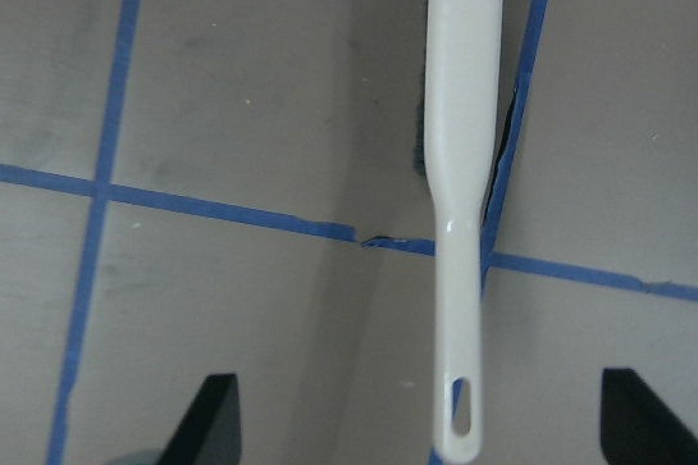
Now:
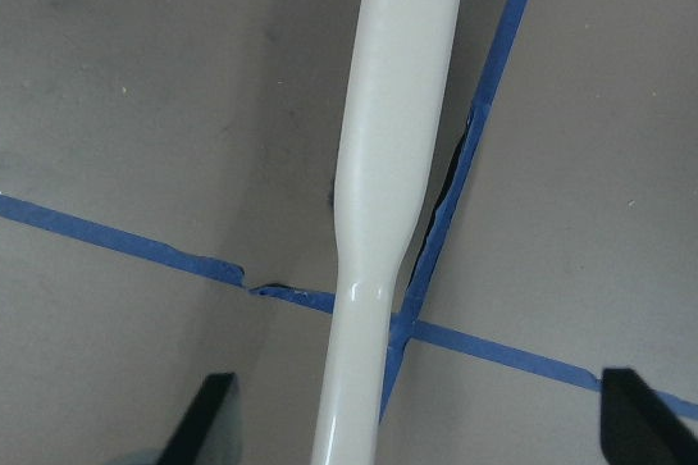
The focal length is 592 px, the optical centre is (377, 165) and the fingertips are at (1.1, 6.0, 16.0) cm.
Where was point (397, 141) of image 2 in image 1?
[469, 112]
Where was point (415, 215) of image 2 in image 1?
[489, 167]
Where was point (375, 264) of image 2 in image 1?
[463, 207]
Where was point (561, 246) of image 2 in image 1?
[601, 179]
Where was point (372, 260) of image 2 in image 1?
[460, 204]
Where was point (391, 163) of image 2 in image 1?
[466, 130]
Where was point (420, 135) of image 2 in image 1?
[485, 105]
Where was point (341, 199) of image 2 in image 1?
[430, 161]
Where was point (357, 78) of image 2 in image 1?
[432, 68]
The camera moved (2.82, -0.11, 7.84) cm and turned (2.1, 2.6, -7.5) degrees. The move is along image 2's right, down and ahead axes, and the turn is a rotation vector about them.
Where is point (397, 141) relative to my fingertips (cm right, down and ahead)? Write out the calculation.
Same point in image 1: (469, 112)
Lens distortion: small
With the camera's turn undone = (469, 112) rotated by (-2.1, -2.6, 7.5) degrees = (446, 145)
Shift in x = 446 − 397 = 49 px
Pixels from centre = 446 − 377 = 69 px
Depth = (focal length × move right − pixels from centre × move ahead) ÷ shift = (592 × 2.82 − 69 × 7.84) ÷ 49 = (1669.44 − 540.96) ÷ 49 = 1128.48 ÷ 49 = 23.0 cm
Right of the camera = (x − centre x) × depth ÷ focal length = (397 − 377) × 23.0 ÷ 592 = 0.8 cm
Down from the camera = (y − centre y) × depth ÷ focal length = (141 − 165) × 23.0 ÷ 592 = -0.9 cm
Offset = (right, down, depth) − fingertips = (0.8, -0.9, 23.0) − (1.1, 6.0, 16.0) = (-0.3, -6.9, 7.0) cm
Between the fingers? no
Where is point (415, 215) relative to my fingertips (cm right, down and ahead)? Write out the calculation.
Same point in image 1: (489, 167)
Lens distortion: small
With the camera's turn undone = (489, 167) rotated by (-2.1, -2.6, 7.5) degrees = (459, 201)
Shift in x = 459 − 415 = 44 px
Pixels from centre = 459 − 377 = 82 px
Depth = (focal length × move right − pixels from centre × move ahead) ÷ shift = (592 × 2.82 − 82 × 7.84) ÷ 44 = (1669.44 − 642.88) ÷ 44 = 1026.56 ÷ 44 = 23.3 cm
Right of the camera = (x − centre x) × depth ÷ focal length = (415 − 377) × 23.3 ÷ 592 = 1.5 cm
Down from the camera = (y − centre y) × depth ÷ focal length = (215 − 165) × 23.3 ÷ 592 = 2.0 cm
Offset = (right, down, depth) − fingertips = (1.5, 2.0, 23.3) − (1.1, 6.0, 16.0) = (0.4, -4.0, 7.3) cm
Between the fingers? no
